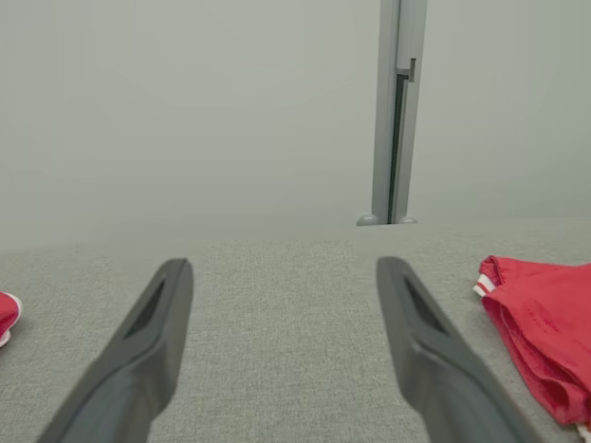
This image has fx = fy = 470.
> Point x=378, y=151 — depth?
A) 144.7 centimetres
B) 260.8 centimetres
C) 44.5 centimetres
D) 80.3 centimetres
D) 80.3 centimetres
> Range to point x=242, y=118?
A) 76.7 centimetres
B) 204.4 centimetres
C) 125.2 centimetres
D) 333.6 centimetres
A) 76.7 centimetres
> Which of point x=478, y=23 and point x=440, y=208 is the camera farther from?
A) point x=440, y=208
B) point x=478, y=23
A) point x=440, y=208
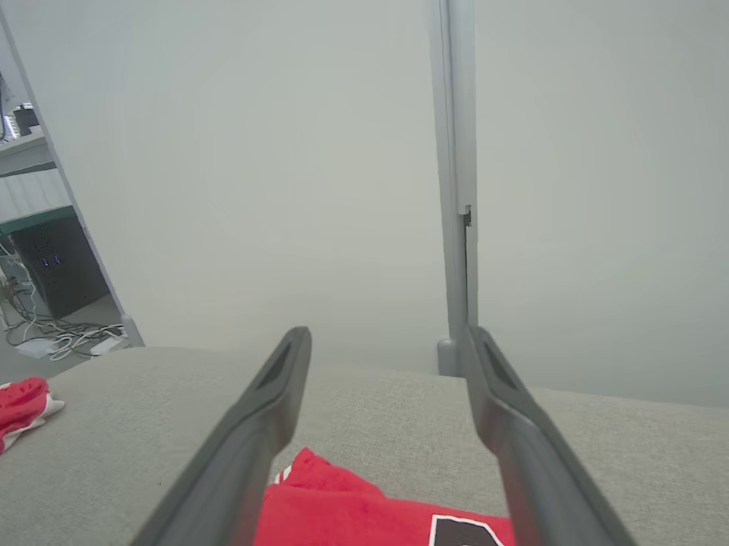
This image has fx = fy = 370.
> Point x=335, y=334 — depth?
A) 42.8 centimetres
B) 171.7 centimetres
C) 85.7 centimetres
C) 85.7 centimetres
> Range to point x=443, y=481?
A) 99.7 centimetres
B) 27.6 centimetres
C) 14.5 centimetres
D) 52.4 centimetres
B) 27.6 centimetres
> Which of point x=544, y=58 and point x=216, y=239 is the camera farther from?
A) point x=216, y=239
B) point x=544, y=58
A) point x=216, y=239
